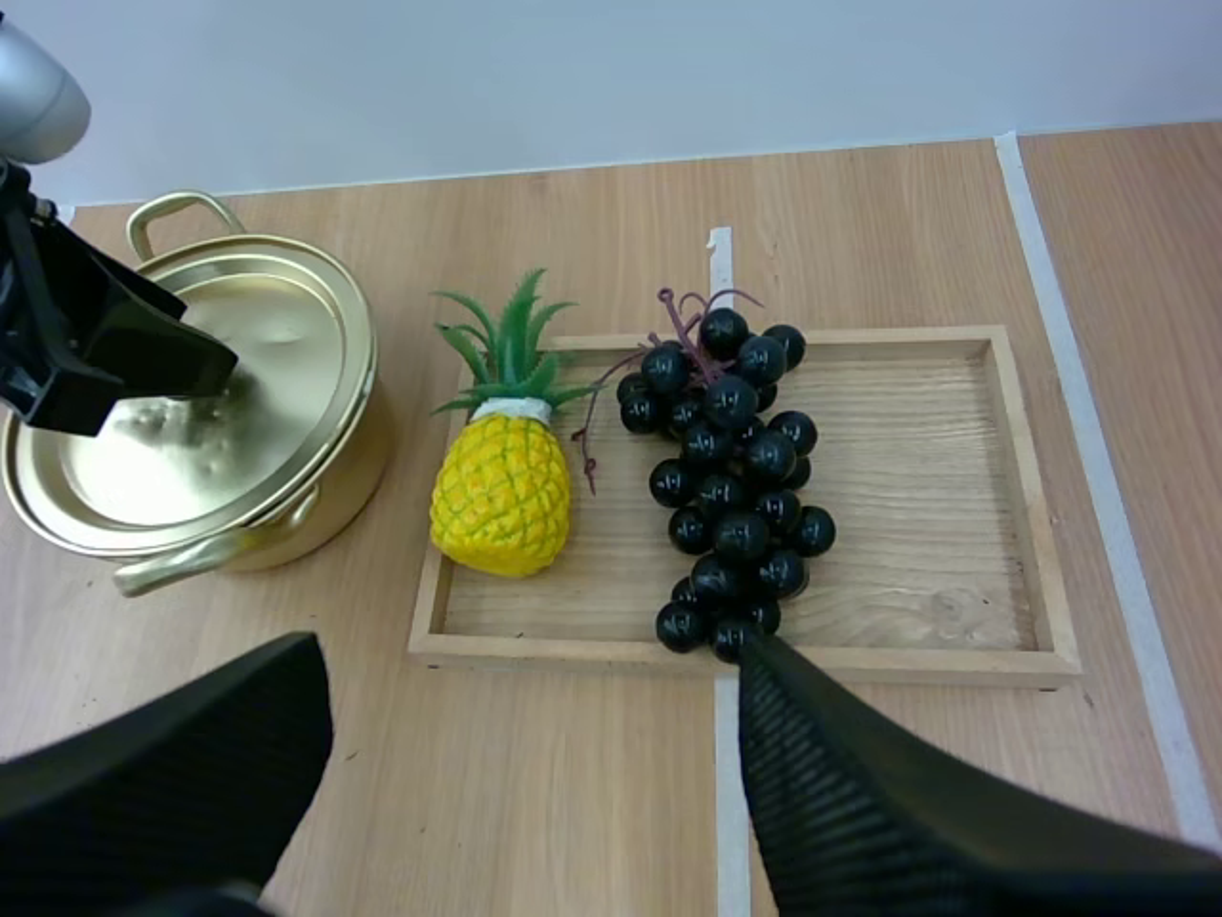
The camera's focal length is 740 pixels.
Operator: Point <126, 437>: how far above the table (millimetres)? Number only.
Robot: 73
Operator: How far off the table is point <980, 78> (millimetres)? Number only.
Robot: 38
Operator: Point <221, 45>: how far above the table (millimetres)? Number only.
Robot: 101
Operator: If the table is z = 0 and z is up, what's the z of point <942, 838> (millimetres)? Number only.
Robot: 250
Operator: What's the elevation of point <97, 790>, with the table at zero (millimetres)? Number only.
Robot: 253
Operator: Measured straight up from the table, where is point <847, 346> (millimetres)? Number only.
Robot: 21
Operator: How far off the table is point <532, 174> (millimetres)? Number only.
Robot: 0
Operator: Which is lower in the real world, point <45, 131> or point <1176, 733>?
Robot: point <1176, 733>
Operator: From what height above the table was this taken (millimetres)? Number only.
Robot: 319
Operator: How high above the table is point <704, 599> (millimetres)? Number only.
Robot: 39
